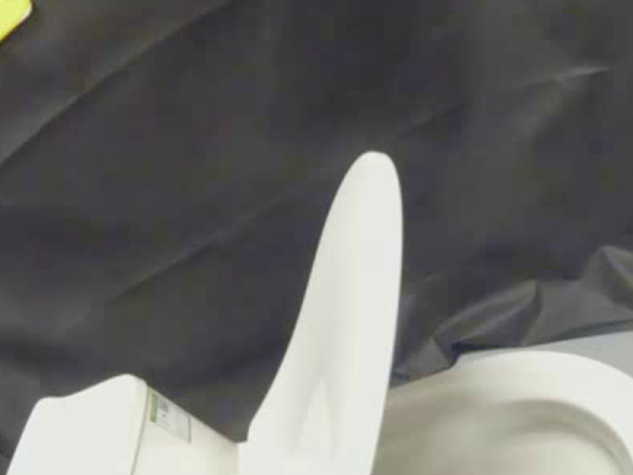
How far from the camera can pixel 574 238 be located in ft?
3.032

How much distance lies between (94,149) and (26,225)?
0.243 metres

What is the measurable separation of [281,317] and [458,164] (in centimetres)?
50.9

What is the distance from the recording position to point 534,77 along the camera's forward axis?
79.2 cm

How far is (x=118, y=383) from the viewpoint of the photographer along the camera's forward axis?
0.528 meters

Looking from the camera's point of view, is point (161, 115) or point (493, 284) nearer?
point (161, 115)

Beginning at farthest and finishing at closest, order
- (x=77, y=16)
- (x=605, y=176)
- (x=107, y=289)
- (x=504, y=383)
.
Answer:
1. (x=107, y=289)
2. (x=605, y=176)
3. (x=77, y=16)
4. (x=504, y=383)

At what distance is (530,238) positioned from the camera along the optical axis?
951 millimetres

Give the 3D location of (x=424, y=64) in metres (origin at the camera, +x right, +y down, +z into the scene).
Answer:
(0.170, -0.337, 0.795)

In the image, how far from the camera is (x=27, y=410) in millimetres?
1160

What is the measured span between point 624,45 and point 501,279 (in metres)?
0.601

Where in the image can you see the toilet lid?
(334,365)

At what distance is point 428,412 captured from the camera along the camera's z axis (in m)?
0.513

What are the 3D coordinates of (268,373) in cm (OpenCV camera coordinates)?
(-11.4, 36.0, 115.6)

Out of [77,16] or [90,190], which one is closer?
[77,16]

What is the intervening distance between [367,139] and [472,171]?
0.664 ft

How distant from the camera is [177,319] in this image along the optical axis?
1.067 meters

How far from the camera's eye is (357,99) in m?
0.829
